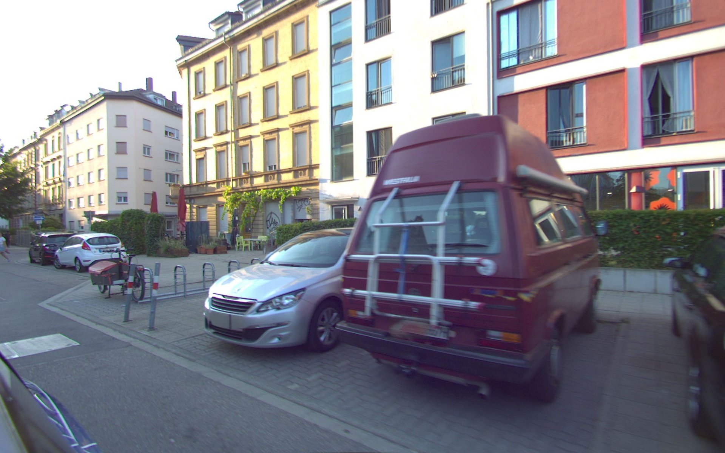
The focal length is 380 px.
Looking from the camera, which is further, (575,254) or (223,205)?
(223,205)

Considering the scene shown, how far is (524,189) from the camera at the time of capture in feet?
9.54

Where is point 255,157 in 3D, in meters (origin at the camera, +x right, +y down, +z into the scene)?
(-7.04, -4.60, 26.22)

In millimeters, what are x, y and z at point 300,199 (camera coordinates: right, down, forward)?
(-3564, -1565, 23818)

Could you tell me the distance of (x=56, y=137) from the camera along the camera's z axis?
5454 cm

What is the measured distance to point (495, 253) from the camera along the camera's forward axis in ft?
10.1

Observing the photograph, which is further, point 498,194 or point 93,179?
point 93,179

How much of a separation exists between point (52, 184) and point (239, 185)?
150 feet

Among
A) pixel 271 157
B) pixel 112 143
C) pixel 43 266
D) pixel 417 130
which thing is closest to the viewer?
pixel 417 130

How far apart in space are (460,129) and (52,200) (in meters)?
69.3

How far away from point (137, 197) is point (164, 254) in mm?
28290

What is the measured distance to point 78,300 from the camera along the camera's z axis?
26.8 ft

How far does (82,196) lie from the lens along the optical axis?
1870 inches

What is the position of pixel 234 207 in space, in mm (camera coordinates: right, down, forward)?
(-8811, -1229, 27125)

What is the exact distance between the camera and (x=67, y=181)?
5153cm

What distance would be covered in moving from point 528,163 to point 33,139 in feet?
271

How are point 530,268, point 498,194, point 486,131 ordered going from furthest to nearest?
point 486,131 → point 498,194 → point 530,268

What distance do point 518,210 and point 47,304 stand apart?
365 inches

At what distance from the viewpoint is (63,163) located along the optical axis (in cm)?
5193

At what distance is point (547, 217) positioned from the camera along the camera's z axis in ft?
13.0

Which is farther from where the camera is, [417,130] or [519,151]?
[417,130]

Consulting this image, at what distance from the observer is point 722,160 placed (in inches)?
463

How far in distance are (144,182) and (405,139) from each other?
4799 cm
